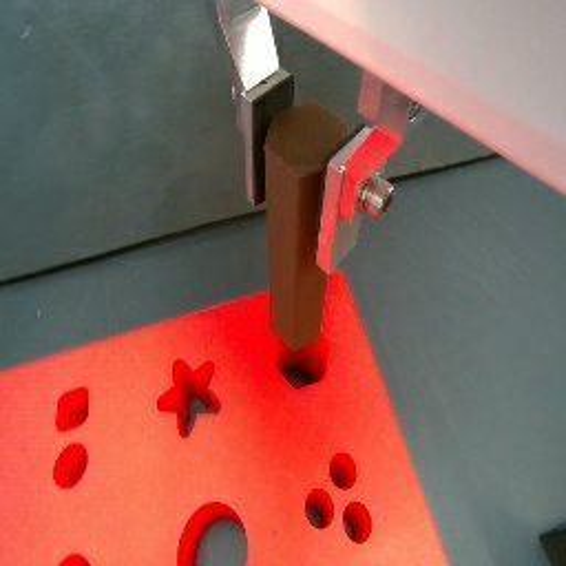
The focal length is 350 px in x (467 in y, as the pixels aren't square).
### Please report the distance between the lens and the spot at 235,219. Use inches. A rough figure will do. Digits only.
13

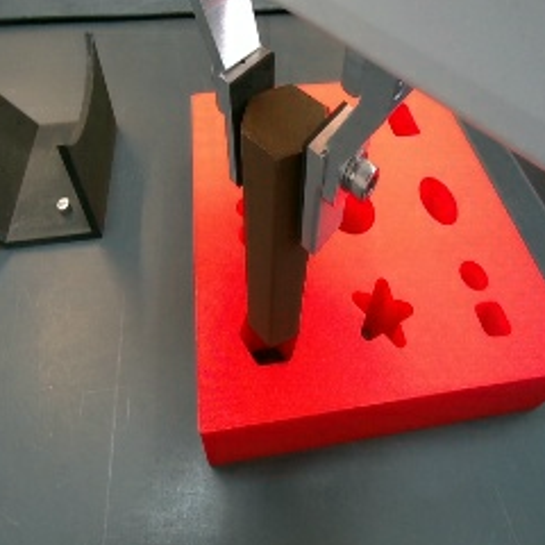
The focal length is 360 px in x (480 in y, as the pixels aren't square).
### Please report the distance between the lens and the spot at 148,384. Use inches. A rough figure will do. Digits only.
10

